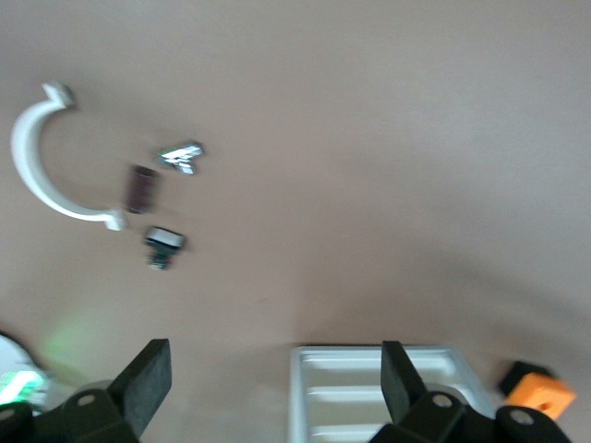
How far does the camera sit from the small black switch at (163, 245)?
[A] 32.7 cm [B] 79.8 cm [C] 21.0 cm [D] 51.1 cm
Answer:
[D]
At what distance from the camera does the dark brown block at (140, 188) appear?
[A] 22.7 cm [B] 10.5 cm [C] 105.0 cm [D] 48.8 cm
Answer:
[D]
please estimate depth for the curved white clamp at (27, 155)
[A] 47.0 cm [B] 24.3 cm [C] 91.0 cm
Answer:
[A]
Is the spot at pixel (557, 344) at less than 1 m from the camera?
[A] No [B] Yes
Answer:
[B]
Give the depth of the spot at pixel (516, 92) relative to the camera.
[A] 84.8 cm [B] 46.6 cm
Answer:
[B]
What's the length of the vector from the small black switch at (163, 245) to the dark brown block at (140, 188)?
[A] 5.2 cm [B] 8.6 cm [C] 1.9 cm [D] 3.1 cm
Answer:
[B]
